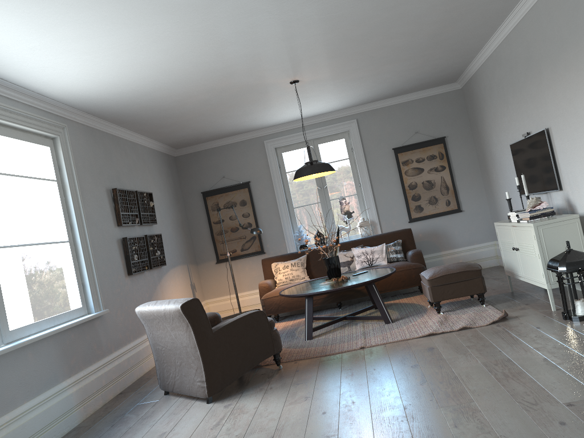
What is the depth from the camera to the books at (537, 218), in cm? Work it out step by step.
Opposite edges: (520, 221), (555, 215)
Physical size across the view ≈ 33.0 cm
Size in pixels = √((555 − 520)² + (221 − 215)²) = 36 px
Focal length ≈ 510 px
Distance from the camera = focal length × physical size ÷ size in pixels = 510 × 33.0 ÷ 36 = 467.5 cm
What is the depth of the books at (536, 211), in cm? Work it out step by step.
Opposite edges: (518, 213), (554, 209)
Physical size across the view ≈ 32.8 cm
Size in pixels = √((554 − 518)² + (213 − 209)²) = 36 px
Distance from the camera = focal length × physical size ÷ size in pixels = 510 × 32.8 ÷ 36 = 464.7 cm
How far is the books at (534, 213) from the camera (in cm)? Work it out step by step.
Opposite edges: (518, 215), (554, 210)
Physical size across the view ≈ 32.9 cm
Size in pixels = √((554 − 518)² + (215 − 210)²) = 36 px
Distance from the camera = focal length × physical size ÷ size in pixels = 510 × 32.9 ÷ 36 = 466.1 cm
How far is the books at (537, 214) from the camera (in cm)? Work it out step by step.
Opposite edges: (519, 216), (554, 211)
Physical size across the view ≈ 32.5 cm
Size in pixels = √((554 − 519)² + (216 − 211)²) = 35 px
Distance from the camera = focal length × physical size ÷ size in pixels = 510 × 32.5 ÷ 35 = 473.6 cm
